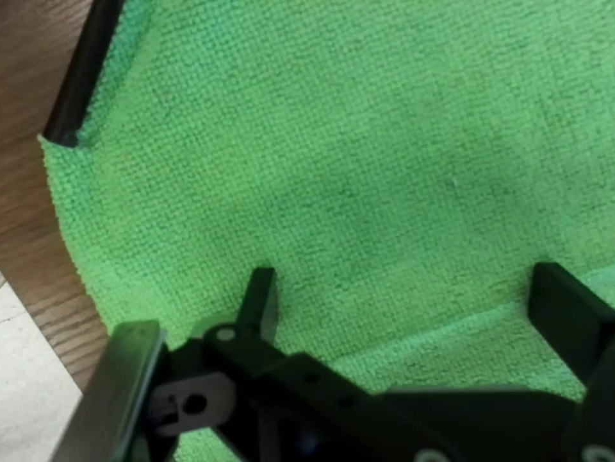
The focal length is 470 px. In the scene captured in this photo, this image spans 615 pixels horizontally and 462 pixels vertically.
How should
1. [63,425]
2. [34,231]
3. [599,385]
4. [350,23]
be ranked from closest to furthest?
[599,385], [350,23], [34,231], [63,425]

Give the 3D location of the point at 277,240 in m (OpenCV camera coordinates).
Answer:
(-0.010, 0.003, 0.157)

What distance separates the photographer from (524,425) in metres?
0.084

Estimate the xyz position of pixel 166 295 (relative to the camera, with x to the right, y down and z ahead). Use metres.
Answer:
(-0.048, 0.022, 0.162)

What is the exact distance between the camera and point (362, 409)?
8.1cm

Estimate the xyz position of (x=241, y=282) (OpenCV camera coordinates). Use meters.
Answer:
(-0.022, 0.017, 0.161)

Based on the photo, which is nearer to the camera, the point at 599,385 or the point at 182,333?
the point at 599,385

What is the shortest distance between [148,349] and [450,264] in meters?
0.098

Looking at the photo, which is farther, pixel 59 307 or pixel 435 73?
pixel 59 307

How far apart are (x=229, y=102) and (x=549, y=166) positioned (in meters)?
0.104

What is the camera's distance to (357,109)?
146 millimetres

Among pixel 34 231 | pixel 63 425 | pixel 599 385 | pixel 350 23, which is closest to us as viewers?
pixel 599 385

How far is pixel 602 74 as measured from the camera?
14.1cm

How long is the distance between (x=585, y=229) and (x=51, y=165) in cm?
17.4

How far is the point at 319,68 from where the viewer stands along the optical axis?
0.144 m

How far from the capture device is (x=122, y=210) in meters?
0.156

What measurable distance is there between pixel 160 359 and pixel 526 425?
7.6 cm

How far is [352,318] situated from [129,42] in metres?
0.113

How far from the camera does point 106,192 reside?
156mm

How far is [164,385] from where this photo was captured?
0.106 m

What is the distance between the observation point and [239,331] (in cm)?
11.5

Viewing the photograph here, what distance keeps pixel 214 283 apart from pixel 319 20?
9.1 centimetres

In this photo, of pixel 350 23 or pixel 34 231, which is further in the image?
pixel 34 231
